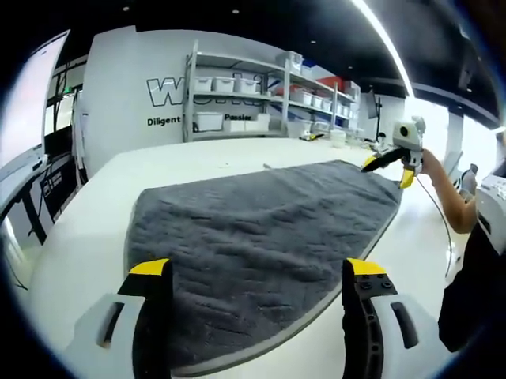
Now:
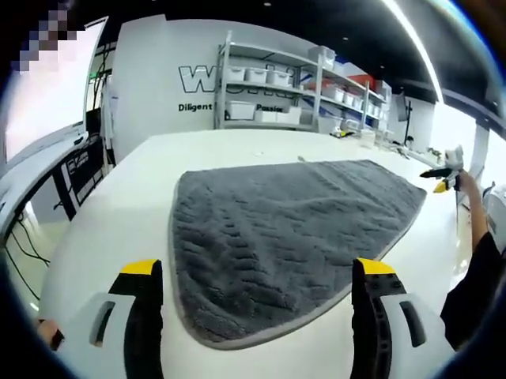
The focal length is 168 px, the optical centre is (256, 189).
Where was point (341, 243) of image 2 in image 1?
[310, 255]
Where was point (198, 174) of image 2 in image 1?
[157, 191]
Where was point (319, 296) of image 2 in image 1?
[284, 318]
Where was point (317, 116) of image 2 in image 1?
[286, 121]
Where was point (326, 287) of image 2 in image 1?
[294, 306]
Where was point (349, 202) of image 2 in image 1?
[318, 207]
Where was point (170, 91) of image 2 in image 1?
[138, 105]
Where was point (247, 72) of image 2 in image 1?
[213, 82]
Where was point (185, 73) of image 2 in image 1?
[153, 86]
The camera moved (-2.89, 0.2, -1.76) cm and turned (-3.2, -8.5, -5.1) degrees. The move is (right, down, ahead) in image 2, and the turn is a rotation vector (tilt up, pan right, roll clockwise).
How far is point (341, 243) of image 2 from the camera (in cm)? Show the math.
Same point in image 1: (310, 255)
Lens distortion: too large to triangulate
Estimated depth ≈ 19.0 cm
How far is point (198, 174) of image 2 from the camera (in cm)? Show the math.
Same point in image 1: (157, 191)
Lens distortion: too large to triangulate
Estimated depth ≈ 34.1 cm
